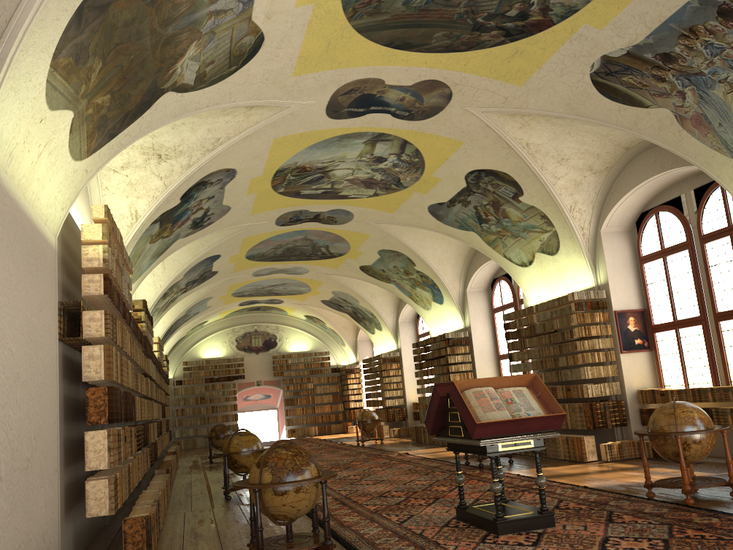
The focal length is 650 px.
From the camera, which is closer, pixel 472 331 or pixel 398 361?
pixel 472 331

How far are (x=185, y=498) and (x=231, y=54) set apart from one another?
10030mm

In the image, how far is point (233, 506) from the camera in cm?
1264

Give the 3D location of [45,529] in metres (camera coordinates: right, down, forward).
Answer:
(-3.41, 2.71, 6.83)

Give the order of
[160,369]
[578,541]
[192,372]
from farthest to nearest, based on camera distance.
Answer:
1. [192,372]
2. [160,369]
3. [578,541]

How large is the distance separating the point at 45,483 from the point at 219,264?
16256 millimetres

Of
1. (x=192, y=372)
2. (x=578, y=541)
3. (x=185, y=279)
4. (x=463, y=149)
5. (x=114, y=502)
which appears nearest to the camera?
(x=578, y=541)

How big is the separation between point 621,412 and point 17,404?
12571 millimetres

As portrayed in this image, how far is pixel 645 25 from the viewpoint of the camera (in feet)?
32.1

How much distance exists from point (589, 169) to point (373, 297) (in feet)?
52.6

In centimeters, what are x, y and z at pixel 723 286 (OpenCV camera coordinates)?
(722, 24, 1312)

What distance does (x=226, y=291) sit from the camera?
2916 cm

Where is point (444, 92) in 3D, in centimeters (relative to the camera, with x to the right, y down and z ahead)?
(150, -348, 1241)

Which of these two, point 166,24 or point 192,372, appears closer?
point 166,24

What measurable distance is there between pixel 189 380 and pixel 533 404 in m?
30.6

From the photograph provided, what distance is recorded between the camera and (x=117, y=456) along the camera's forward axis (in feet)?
28.5

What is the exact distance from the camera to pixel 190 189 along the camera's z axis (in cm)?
1341

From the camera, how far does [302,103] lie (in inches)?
470

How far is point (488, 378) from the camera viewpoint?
8.67 m

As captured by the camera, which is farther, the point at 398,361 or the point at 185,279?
the point at 398,361

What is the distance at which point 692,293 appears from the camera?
13.9 meters

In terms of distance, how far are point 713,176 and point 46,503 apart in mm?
11394

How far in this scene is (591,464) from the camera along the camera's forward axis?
13.9 metres
